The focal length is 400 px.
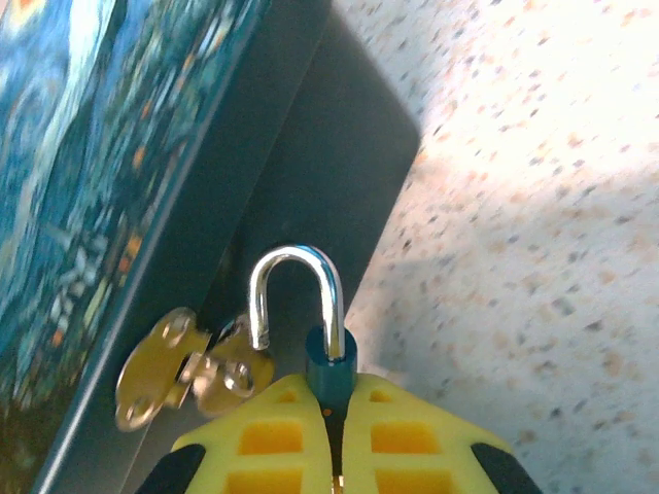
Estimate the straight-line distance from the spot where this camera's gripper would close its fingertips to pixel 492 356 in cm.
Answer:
4.2

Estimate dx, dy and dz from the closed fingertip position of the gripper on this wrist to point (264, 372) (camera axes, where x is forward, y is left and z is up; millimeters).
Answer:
(3, 17, 6)

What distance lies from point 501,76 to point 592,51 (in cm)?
2.3

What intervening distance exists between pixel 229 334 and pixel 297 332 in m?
0.025

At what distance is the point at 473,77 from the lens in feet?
0.413

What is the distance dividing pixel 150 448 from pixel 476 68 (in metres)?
0.136

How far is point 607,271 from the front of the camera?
9.6 centimetres

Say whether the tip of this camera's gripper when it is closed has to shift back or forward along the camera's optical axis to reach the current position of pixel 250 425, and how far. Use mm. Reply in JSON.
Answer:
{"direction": "back", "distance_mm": 22}

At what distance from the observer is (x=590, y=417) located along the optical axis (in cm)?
9.1

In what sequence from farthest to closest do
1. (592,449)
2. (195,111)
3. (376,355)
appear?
(376,355)
(592,449)
(195,111)

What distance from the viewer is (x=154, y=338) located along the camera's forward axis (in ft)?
0.230

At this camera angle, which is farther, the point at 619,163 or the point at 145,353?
the point at 619,163

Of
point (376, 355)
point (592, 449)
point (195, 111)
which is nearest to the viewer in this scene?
point (195, 111)

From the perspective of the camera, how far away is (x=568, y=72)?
11.1cm

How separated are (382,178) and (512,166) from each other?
0.036 m

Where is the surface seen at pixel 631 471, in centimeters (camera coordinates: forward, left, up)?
(8.5, -6.4, -4.7)

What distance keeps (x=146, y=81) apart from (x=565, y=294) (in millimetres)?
106

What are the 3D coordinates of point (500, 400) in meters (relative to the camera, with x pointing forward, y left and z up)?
(0.100, -0.043, -0.038)

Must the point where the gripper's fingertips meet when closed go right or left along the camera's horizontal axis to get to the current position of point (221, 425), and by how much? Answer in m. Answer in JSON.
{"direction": "left", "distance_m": 0.020}

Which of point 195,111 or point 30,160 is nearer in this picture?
point 195,111

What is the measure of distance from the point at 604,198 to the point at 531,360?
0.146ft

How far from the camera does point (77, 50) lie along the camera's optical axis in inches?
3.82

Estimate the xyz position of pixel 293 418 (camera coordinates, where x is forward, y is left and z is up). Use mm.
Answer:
(73, 7, -30)

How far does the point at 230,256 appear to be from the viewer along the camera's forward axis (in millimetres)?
82

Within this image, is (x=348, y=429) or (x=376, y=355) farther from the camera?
(x=376, y=355)

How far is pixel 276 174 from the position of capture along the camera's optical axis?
0.084 m

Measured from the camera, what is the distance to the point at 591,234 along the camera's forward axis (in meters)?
0.099
